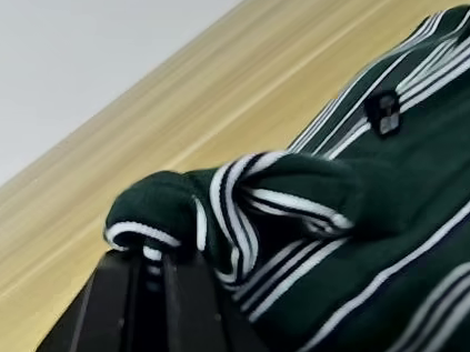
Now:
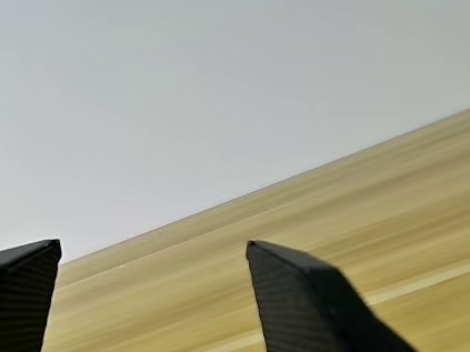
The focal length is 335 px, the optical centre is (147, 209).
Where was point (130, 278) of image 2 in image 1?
[48, 183]
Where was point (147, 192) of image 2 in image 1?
[38, 98]
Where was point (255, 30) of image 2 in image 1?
out of view
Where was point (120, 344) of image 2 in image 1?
[54, 231]
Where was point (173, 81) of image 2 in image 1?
out of view
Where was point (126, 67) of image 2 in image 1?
out of view
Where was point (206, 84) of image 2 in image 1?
out of view
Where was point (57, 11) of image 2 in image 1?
out of view
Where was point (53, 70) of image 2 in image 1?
out of view
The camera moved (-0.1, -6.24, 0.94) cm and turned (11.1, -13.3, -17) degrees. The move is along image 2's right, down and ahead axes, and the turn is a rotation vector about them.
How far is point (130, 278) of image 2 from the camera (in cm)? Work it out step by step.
Same point in image 1: (48, 183)
Lens distortion: small
Corrected for the turn = (48, 183) rotated by (-11.1, 13.3, 17) degrees = (130, 232)
Shift in y = 232 − 278 = -46 px
Pixels from centre = 232 − 209 = 23 px
Depth = (focal length × move down − pixels from centre × move ahead) / shift = (335 × (-6.24) − 23 × 0.94) / (-46) = (-2090.4 − 21.62) / (-46) = -2112.02 / (-46) = 45.9 cm
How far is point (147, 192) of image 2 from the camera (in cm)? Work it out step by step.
Same point in image 1: (38, 98)
Lens distortion: small
Corrected for the turn = (38, 98) rotated by (-11.1, 13.3, 17) degrees = (146, 155)
Shift in y = 155 − 192 = -37 px
Pixels from centre = 155 − 209 = -54 px
Depth = (focal length × move down − pixels from centre × move ahead) / shift = (335 × (-6.24) − (-54) × 0.94) / (-37) = (-2090.4 − (-50.76)) / (-37) = -2039.64 / (-37) = 55.1 cm
